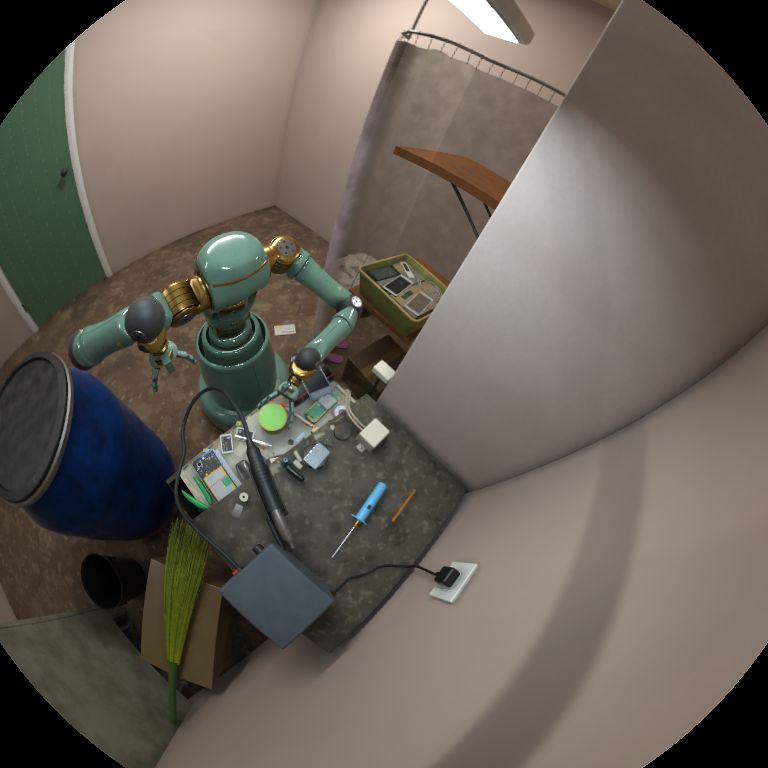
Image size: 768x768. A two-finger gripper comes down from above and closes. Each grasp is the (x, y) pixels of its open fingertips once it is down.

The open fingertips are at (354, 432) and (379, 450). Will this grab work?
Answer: Yes

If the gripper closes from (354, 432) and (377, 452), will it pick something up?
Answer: Yes

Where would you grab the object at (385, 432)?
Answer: [[359, 428], [379, 448]]

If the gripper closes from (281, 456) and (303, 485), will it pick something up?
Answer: Yes

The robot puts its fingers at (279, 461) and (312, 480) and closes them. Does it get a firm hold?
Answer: No

